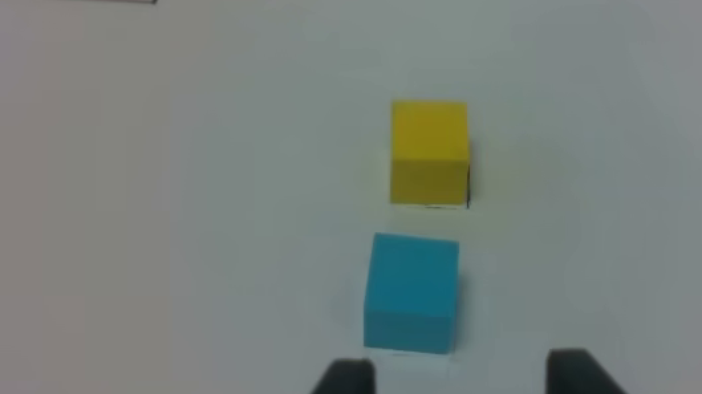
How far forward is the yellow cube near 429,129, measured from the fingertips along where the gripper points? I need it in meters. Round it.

Something like 0.30 meters.

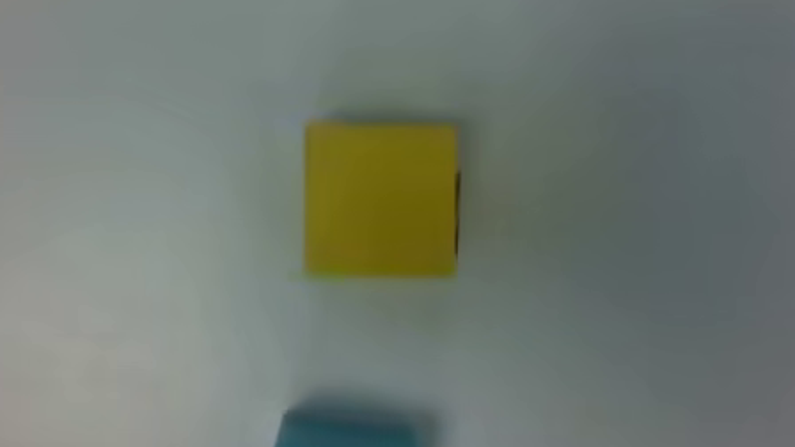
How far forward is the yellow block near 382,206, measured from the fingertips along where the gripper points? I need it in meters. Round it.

Something like 0.15 meters.

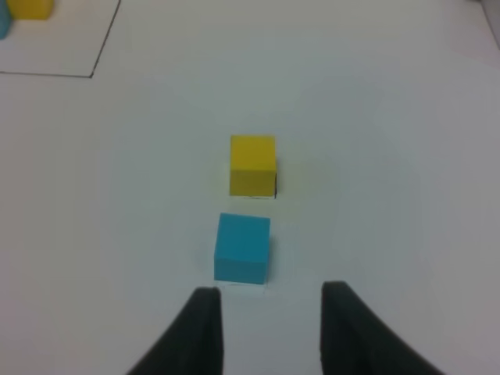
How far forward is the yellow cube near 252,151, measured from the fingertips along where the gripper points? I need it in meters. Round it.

Something like 0.30 meters.

